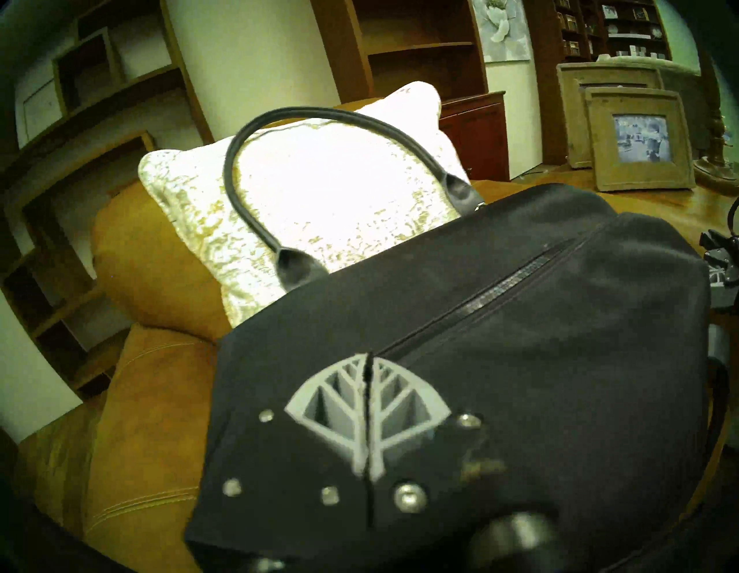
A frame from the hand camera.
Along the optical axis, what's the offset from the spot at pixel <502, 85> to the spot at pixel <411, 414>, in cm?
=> -204.7 centimetres
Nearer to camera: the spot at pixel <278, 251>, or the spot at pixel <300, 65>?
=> the spot at pixel <278, 251>
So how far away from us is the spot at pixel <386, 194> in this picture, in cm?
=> 29.4 centimetres
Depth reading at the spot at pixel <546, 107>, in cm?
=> 242.9 centimetres
